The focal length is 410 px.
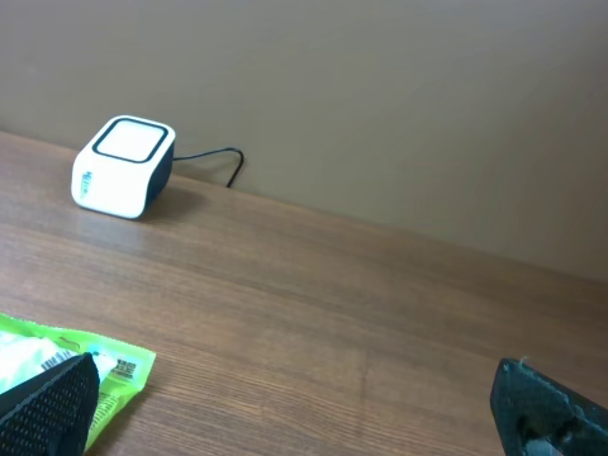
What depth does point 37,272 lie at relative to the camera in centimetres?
36.3

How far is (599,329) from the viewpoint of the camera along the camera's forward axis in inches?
19.87

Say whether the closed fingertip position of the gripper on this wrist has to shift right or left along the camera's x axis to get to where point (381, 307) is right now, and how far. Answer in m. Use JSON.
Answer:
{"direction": "right", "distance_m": 0.085}

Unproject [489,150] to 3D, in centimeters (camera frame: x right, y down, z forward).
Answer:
(25.6, -10.7, 56.9)

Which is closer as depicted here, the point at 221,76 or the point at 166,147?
the point at 166,147

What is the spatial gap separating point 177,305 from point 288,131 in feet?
1.030

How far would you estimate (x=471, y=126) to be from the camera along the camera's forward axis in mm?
558

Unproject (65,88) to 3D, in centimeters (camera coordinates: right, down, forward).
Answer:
(-34.9, -20.5, 58.8)

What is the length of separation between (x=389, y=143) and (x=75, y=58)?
0.459 m

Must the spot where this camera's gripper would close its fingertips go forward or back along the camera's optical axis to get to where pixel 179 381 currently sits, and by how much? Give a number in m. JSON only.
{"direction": "forward", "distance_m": 0.202}

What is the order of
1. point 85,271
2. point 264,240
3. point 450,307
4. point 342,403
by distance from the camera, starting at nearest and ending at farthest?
point 342,403 → point 85,271 → point 450,307 → point 264,240

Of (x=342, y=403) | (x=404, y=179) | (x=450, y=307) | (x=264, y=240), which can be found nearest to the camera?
(x=342, y=403)

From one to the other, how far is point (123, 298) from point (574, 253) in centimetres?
62.5

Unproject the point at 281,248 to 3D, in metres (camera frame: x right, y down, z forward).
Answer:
(-0.027, 0.025, 0.499)

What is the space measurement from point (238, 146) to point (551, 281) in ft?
1.620

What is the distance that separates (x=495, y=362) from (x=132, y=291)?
0.352 metres

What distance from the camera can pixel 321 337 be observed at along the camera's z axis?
0.376 meters

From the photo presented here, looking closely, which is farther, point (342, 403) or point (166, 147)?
point (166, 147)

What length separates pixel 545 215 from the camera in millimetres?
602

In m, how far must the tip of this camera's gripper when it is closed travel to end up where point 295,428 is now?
0.218

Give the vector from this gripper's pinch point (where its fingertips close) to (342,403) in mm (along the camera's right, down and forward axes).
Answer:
(32, 100, 221)

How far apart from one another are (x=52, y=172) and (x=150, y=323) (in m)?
0.322

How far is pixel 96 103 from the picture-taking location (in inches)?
23.34

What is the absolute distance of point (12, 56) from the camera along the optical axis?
57.6 cm

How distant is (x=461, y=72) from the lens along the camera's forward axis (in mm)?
531

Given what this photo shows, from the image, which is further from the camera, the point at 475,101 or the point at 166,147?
the point at 475,101

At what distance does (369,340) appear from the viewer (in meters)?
0.389
